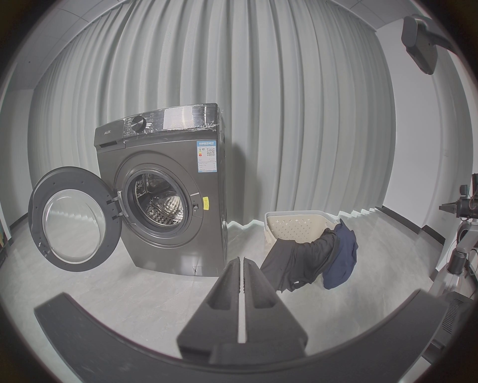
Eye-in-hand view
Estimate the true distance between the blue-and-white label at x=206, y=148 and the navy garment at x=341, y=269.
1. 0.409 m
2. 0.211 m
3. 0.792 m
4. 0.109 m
3
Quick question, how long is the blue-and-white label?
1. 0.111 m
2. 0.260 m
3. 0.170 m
1
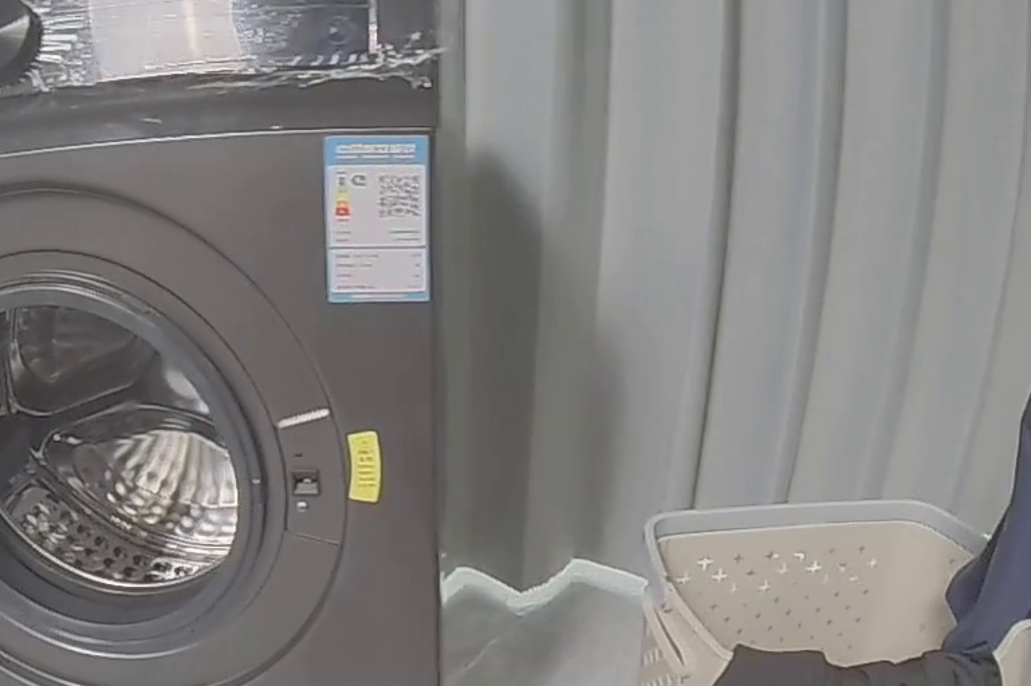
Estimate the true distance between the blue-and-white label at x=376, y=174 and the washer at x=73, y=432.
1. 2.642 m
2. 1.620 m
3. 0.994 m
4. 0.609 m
4
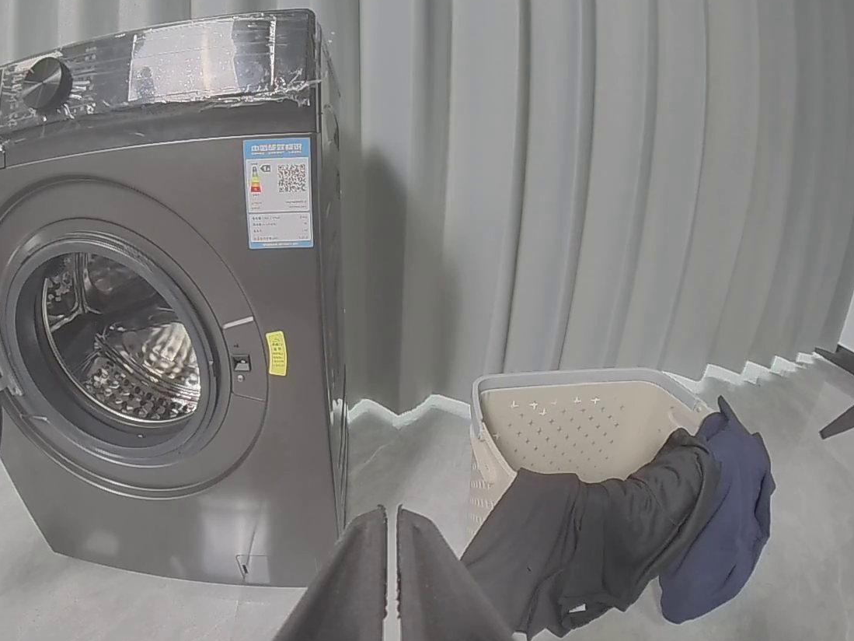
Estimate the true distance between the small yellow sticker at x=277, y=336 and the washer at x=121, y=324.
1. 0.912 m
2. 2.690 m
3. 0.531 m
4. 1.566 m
3
